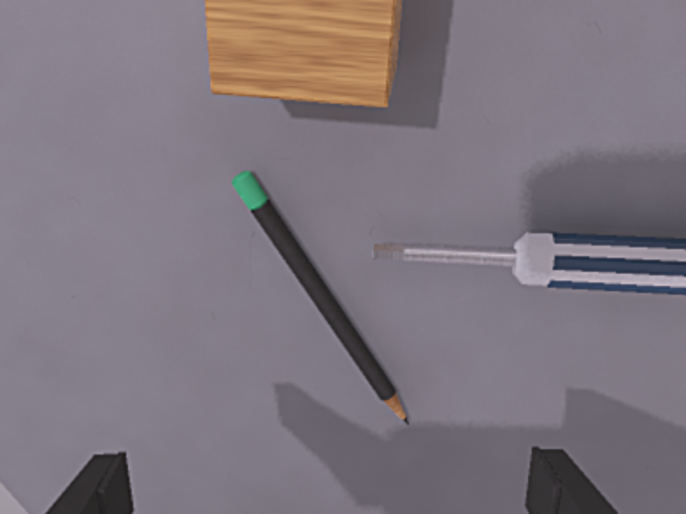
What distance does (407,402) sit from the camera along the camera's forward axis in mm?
239

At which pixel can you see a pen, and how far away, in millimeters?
[316, 288], 212 millimeters

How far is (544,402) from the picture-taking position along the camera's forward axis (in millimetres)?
231

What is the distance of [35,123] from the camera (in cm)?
20.4

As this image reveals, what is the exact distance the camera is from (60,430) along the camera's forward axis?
27.1 cm

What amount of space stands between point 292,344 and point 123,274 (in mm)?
67

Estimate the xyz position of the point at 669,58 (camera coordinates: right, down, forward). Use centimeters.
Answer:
(8.7, -5.2, 17.3)

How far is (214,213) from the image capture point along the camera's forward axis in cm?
21.1

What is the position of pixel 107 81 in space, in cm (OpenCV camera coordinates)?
(-7.1, -5.2, 19.4)

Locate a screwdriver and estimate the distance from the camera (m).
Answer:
[621,264], 0.184 m

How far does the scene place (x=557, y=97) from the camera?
0.181m

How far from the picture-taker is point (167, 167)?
0.205 m

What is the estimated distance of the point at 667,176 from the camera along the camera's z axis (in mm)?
187
